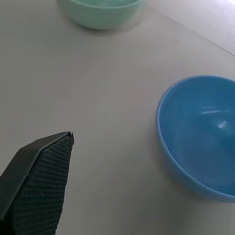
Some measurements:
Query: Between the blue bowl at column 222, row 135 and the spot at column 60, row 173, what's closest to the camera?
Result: The spot at column 60, row 173.
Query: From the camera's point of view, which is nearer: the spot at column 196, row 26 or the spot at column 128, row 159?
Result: The spot at column 128, row 159.
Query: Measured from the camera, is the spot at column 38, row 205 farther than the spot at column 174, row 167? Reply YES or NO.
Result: NO.
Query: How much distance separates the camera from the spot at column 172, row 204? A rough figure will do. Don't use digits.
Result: Two hundred twenty-seven millimetres.
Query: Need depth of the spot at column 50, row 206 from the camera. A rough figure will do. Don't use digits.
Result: Eighty millimetres.
